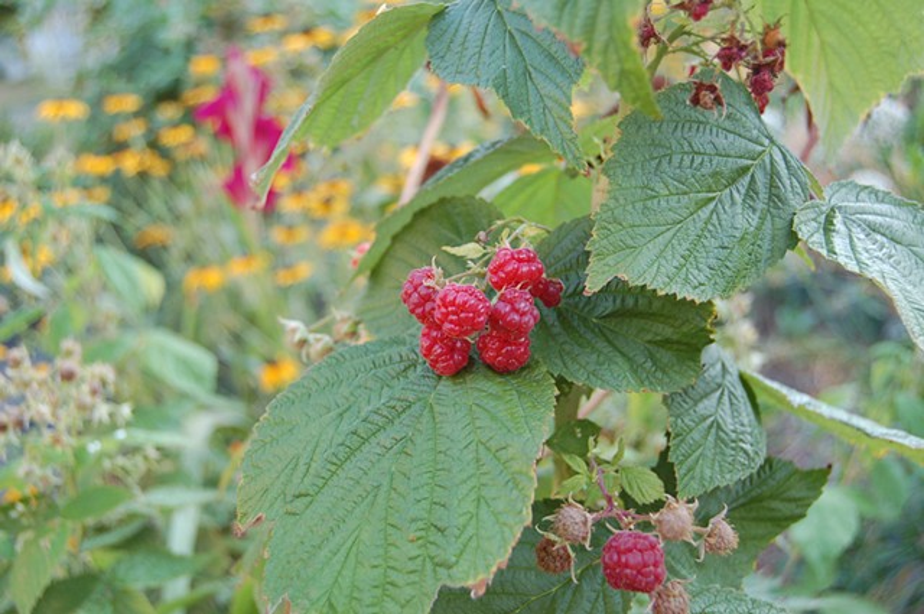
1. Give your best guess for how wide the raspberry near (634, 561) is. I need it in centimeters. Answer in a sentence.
The width across the raspberry near (634, 561) works out to 1.9 cm.
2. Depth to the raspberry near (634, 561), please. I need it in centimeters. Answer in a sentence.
Seen from the camera, the raspberry near (634, 561) lies at a depth of 42.4 cm.
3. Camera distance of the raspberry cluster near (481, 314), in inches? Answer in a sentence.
The camera sees the raspberry cluster near (481, 314) at a depth of 16.9 in.
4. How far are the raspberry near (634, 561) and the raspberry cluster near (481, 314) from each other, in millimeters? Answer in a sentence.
The straight-line distance between the raspberry near (634, 561) and the raspberry cluster near (481, 314) is 86 mm.
